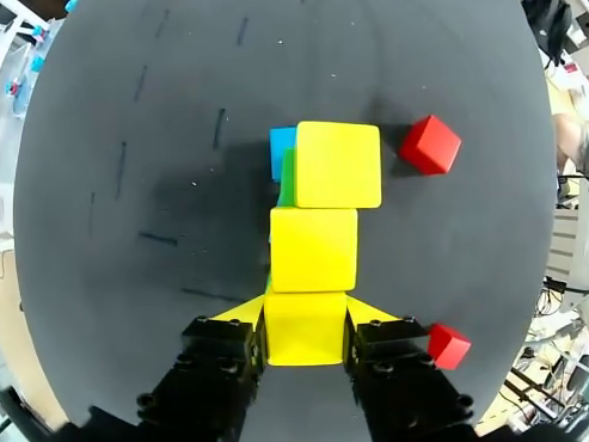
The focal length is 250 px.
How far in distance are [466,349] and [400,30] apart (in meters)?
0.292

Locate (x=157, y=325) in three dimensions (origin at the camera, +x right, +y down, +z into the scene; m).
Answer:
(-0.118, 0.091, 0.180)

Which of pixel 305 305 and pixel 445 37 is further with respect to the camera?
pixel 445 37

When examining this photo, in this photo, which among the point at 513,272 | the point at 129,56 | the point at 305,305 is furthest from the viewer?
the point at 513,272

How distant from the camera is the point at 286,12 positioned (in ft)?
0.527

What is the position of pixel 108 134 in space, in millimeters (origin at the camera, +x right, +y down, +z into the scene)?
(-164, -71, 165)

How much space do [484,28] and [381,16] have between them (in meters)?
0.150

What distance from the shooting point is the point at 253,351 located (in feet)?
0.246

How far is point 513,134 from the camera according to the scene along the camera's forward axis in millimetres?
175

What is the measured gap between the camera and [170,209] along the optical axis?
6.79 inches

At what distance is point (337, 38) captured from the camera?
16.4cm

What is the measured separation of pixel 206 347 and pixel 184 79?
0.189 m

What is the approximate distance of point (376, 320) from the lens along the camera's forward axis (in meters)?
0.080

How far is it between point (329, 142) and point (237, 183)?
0.103 metres

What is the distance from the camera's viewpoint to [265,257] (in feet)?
0.582

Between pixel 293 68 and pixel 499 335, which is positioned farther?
pixel 499 335

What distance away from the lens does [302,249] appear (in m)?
0.088

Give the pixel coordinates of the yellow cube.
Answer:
(305, 332)
